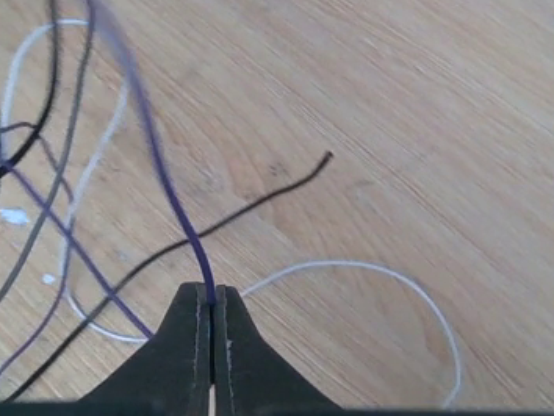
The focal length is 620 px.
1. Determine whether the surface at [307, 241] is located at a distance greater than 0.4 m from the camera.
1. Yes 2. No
2
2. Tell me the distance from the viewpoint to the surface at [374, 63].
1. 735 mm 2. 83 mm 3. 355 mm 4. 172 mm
3
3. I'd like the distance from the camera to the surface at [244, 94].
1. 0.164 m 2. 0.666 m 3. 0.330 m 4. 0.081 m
3
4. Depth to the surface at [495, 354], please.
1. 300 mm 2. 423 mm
1
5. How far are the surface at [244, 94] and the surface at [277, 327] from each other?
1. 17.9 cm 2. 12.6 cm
2
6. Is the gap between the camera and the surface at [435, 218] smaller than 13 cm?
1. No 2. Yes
1
